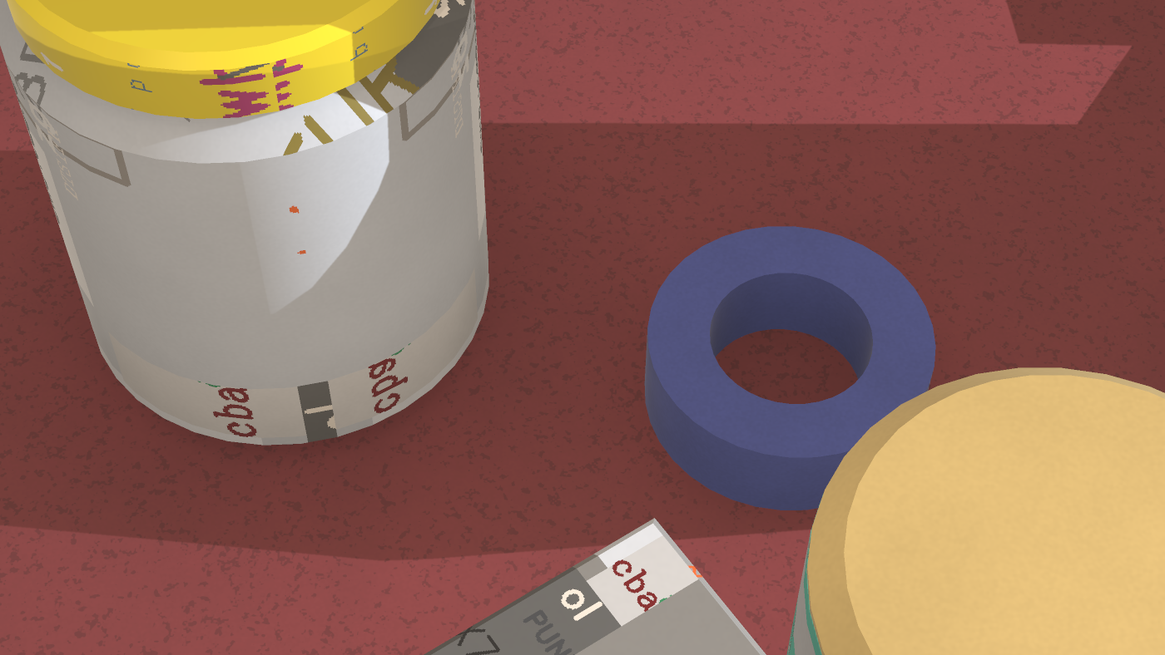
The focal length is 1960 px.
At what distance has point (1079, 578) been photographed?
9.29 inches

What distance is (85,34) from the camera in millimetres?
308

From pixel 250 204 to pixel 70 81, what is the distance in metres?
0.035

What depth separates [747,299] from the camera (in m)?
0.399

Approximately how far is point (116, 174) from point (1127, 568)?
0.581ft

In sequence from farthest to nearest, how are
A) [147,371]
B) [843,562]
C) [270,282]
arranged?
1. [147,371]
2. [270,282]
3. [843,562]

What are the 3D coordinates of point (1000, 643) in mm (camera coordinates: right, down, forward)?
(49, 37, 231)

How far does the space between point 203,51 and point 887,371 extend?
0.149 metres

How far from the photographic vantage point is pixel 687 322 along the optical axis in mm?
387

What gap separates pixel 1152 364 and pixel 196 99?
207 millimetres

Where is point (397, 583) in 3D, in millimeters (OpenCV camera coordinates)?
(-35, 49, 374)

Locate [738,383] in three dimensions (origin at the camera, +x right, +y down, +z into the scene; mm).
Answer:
(32, 11, 402)

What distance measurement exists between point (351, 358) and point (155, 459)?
5.1 centimetres

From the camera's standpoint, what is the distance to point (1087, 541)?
0.784ft

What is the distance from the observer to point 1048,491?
243 mm

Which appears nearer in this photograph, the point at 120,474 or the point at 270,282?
the point at 270,282

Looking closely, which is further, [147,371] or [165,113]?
[147,371]

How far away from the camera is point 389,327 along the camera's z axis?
368 millimetres

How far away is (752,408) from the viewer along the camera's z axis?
14.76 inches

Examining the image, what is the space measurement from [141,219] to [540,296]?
10.5 cm

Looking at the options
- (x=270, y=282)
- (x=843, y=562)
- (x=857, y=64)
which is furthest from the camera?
(x=857, y=64)

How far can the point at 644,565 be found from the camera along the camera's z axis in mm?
196
